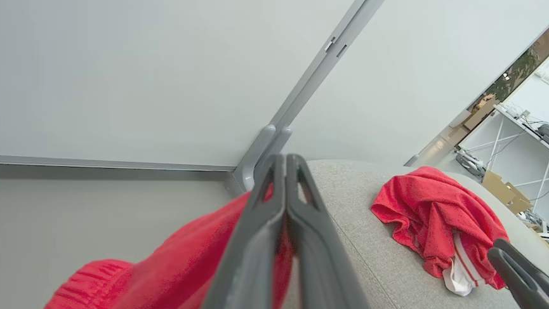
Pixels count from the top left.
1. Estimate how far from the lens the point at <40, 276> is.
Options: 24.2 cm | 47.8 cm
47.8 cm
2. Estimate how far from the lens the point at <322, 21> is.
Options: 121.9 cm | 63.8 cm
63.8 cm
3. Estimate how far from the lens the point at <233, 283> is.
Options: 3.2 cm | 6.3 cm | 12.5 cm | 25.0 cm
6.3 cm
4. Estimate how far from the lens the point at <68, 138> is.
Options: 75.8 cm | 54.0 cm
54.0 cm
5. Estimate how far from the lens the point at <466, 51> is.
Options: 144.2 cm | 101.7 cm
101.7 cm
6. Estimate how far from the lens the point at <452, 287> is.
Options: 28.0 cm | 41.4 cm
41.4 cm
